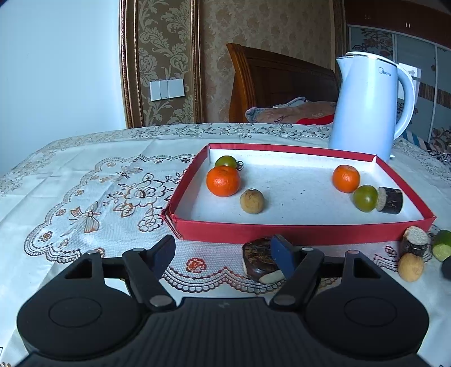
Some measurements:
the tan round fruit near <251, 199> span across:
27 millimetres
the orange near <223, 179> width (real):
42 millimetres
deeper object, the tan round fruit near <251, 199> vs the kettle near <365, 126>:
The kettle
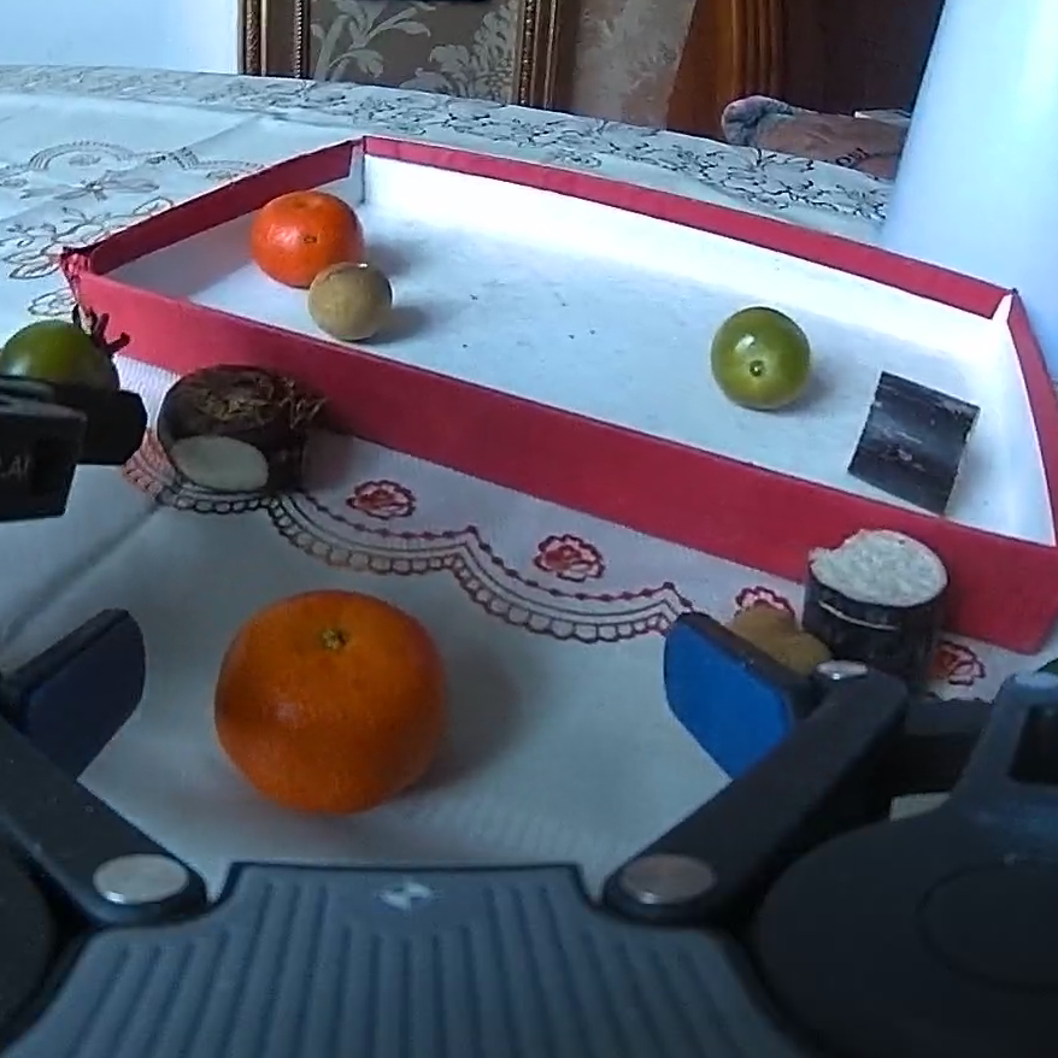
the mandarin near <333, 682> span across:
41 millimetres
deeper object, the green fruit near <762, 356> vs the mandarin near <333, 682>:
The green fruit
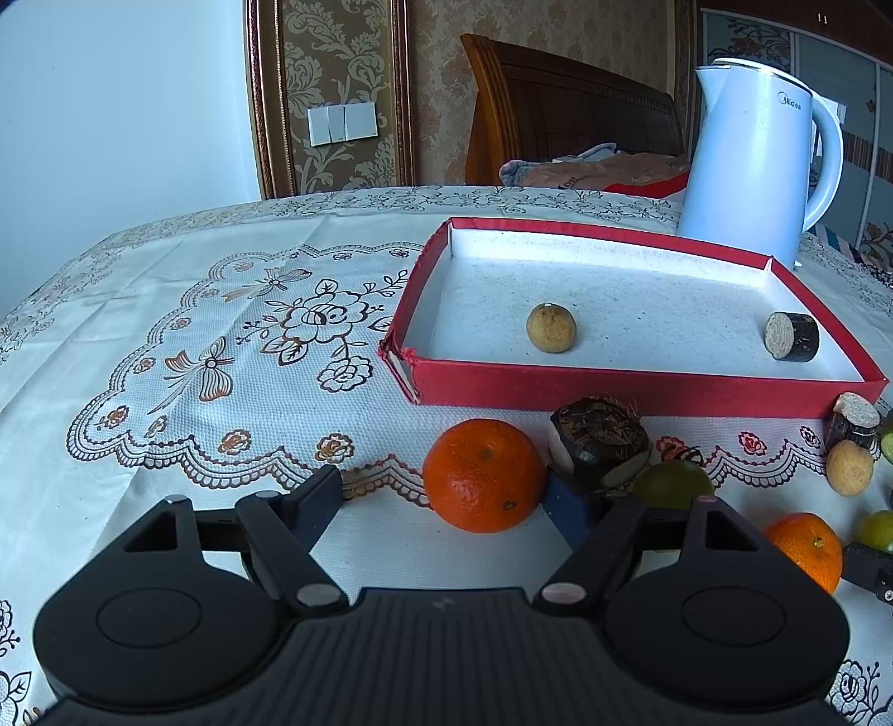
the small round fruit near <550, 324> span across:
28 millimetres
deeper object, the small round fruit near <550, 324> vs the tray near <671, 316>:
The tray
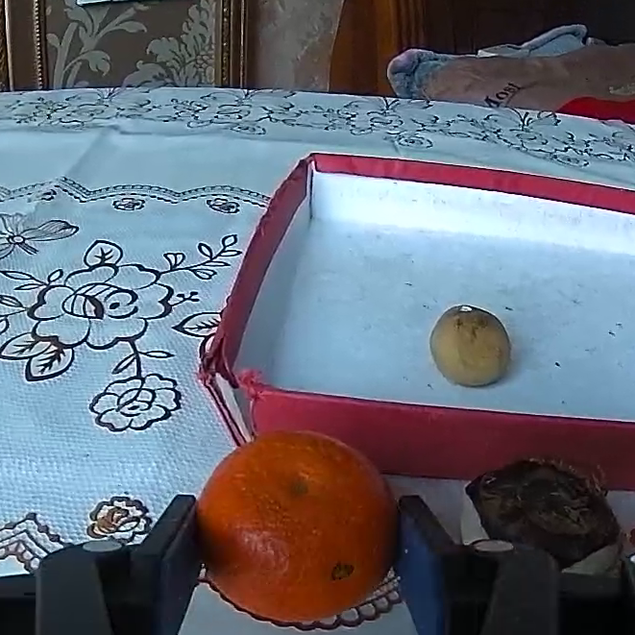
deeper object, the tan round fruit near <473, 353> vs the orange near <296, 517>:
The tan round fruit
